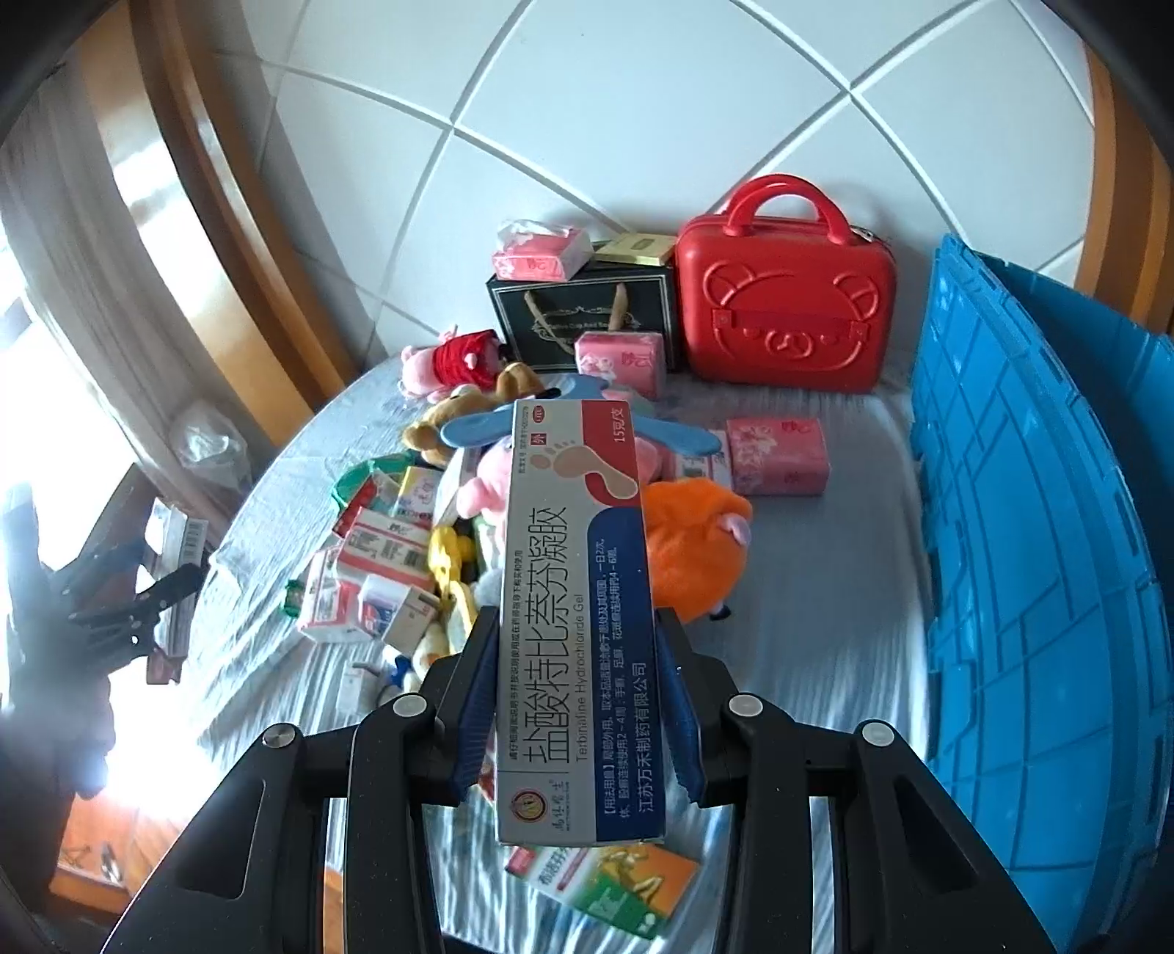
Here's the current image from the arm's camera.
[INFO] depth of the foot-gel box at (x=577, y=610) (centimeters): 11
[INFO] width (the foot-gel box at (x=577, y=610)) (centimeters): 4
